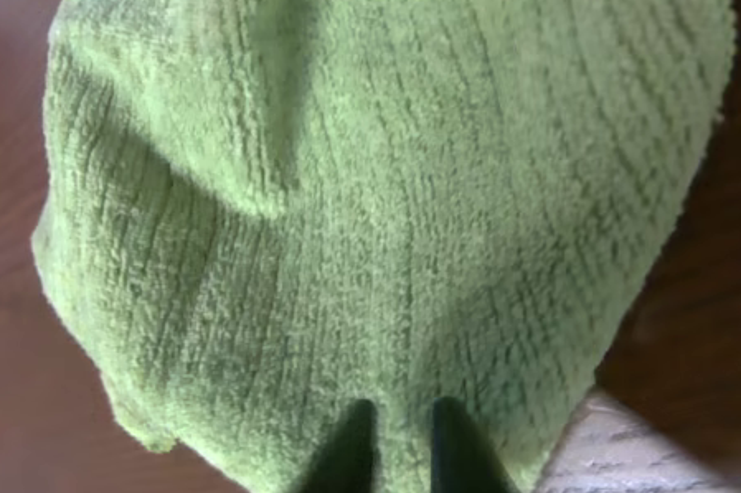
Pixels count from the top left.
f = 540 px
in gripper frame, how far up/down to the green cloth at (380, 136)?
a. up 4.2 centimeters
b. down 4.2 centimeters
a
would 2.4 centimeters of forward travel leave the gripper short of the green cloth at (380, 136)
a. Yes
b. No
a
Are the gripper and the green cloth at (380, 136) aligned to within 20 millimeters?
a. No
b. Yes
a
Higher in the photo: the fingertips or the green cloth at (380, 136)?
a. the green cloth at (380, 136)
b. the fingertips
a
